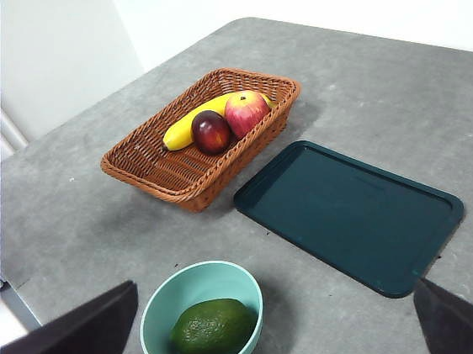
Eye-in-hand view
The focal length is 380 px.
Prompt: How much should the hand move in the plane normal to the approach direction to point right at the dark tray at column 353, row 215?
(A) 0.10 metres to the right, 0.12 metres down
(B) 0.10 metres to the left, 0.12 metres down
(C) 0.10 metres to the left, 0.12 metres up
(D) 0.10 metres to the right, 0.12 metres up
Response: A

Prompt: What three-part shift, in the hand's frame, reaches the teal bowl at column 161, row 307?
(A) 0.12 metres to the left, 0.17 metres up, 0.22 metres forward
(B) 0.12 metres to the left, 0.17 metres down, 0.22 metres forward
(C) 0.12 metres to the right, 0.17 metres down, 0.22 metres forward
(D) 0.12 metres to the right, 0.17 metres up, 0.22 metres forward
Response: B

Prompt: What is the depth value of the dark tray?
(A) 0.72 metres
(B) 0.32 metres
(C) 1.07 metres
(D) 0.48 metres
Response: D

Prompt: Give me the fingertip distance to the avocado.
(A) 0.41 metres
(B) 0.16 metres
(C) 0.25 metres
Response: C

